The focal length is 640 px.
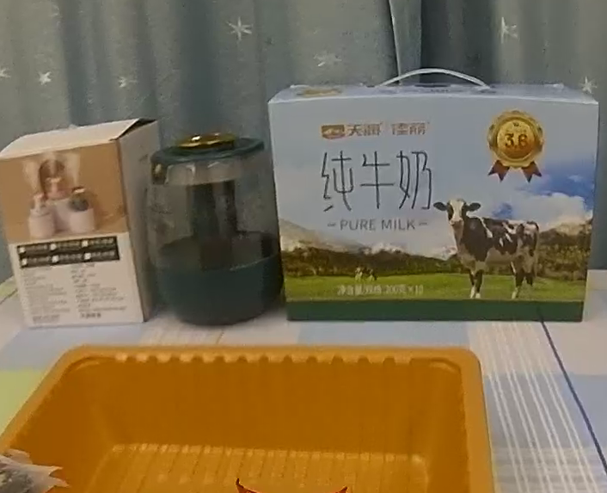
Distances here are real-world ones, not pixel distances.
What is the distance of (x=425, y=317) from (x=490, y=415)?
0.155 metres

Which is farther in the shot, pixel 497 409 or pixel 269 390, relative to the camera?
pixel 497 409

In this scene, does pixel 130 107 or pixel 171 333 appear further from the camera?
pixel 130 107

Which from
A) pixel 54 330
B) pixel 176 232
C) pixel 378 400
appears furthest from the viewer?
pixel 54 330

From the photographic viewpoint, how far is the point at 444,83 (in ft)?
1.859

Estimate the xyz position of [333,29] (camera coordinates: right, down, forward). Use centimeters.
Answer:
(2.9, -22.9, 64.6)

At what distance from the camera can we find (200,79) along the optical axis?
2.615 feet

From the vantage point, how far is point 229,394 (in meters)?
0.396

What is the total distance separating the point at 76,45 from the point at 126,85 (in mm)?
94

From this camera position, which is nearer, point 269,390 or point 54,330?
point 269,390

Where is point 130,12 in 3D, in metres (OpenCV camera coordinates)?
(-0.204, -0.293, 0.728)

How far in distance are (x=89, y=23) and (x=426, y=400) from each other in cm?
63.6

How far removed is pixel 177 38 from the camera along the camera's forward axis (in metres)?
0.754

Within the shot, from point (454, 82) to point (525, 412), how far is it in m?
0.304

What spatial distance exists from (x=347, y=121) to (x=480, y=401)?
279 millimetres

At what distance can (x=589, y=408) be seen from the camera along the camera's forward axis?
42.2 cm

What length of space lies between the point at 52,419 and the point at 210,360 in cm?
10.8

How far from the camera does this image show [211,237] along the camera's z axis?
557 millimetres

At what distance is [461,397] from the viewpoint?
0.336 m

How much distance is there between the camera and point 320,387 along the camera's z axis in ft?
1.258

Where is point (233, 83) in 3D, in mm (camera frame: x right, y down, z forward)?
(-88, -213, 807)

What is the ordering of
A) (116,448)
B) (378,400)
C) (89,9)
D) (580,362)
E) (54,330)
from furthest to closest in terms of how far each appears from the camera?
(89,9)
(54,330)
(580,362)
(116,448)
(378,400)

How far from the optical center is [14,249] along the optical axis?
1.960 ft
